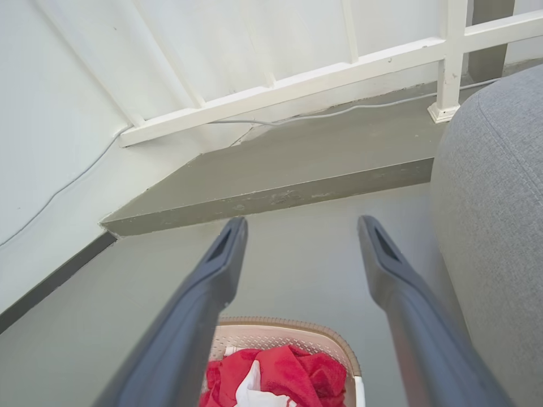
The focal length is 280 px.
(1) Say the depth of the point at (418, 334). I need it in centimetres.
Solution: 6.1 cm
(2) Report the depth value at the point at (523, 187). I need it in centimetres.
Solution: 20.9 cm
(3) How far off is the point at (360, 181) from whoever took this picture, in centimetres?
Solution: 64.3 cm
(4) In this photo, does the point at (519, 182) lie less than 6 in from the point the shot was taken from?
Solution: No
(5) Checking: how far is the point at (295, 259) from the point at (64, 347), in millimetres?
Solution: 601 mm
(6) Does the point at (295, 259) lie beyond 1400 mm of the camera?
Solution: No
